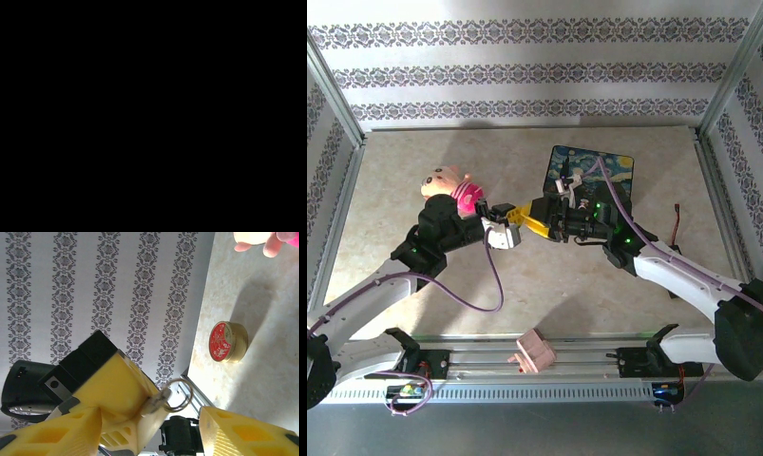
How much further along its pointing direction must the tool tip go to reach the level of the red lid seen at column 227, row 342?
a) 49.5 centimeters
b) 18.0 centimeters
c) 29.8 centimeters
c)
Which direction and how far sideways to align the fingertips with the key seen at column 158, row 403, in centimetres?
Right by 0.4 centimeters
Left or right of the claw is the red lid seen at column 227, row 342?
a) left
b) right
b)
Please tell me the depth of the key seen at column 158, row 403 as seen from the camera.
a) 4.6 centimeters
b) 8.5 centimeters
b)
